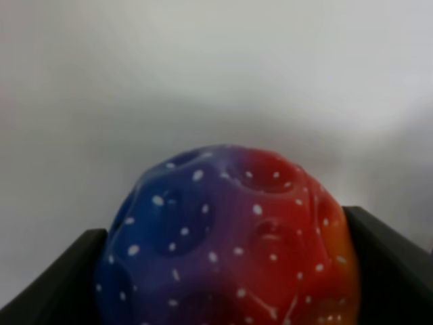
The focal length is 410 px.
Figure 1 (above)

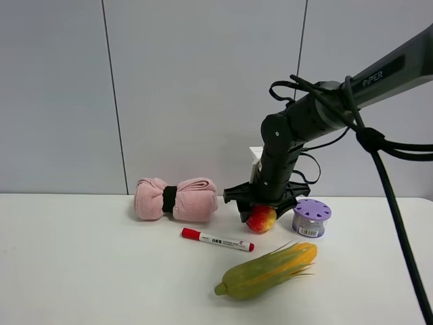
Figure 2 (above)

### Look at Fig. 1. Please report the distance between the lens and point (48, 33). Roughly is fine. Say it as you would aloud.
five inches

